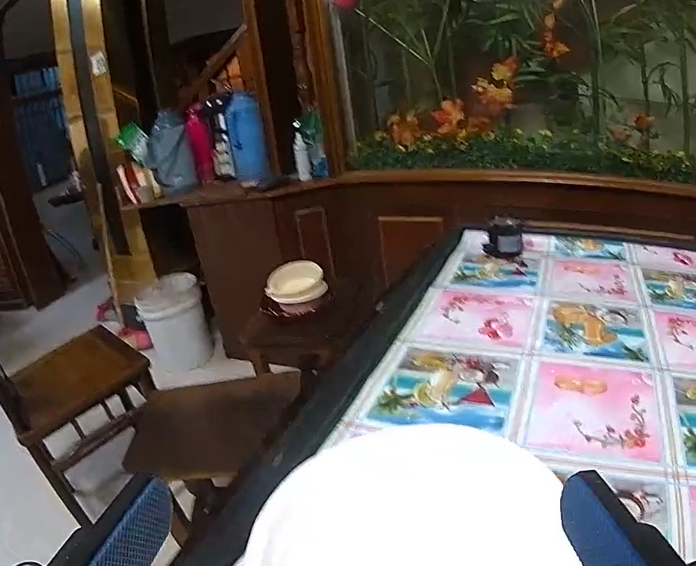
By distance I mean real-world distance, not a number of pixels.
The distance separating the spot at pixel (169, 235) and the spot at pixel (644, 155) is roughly 6.7 feet.
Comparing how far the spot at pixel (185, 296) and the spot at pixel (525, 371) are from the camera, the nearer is the spot at pixel (525, 371).
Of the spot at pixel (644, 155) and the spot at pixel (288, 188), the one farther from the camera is the spot at pixel (288, 188).
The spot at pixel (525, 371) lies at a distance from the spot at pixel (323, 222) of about 4.3 feet.
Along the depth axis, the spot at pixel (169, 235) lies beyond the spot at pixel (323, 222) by 1.6 feet.
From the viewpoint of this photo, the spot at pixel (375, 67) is 5.0 feet away.
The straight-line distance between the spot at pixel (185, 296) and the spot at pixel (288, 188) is 2.3 feet.
